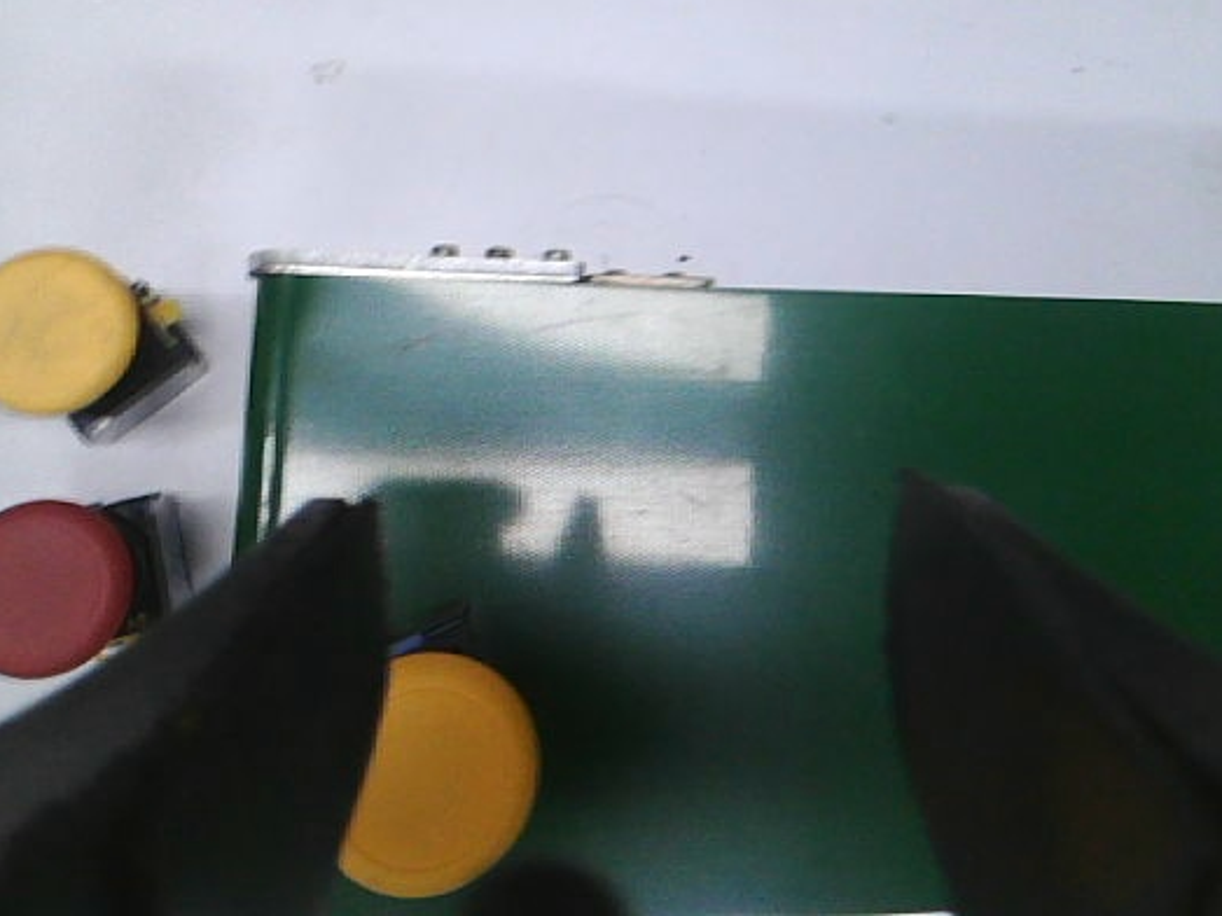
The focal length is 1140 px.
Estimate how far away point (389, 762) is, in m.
0.208
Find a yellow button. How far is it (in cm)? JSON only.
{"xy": [52, 318], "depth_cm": 25.9}
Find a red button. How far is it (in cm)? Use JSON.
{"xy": [40, 578], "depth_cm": 24.9}
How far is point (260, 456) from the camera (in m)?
0.263
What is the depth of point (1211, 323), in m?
0.299
